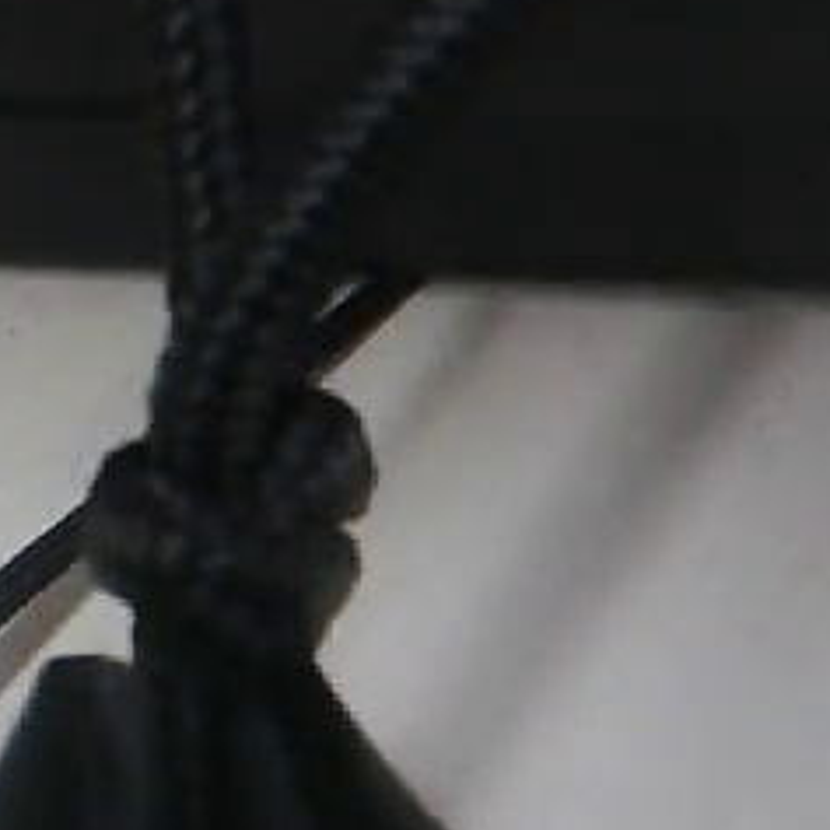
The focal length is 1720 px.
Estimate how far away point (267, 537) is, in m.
0.120
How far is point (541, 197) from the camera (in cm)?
26.5
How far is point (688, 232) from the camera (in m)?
0.270
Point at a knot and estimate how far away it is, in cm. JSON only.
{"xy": [257, 565], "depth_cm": 11.9}
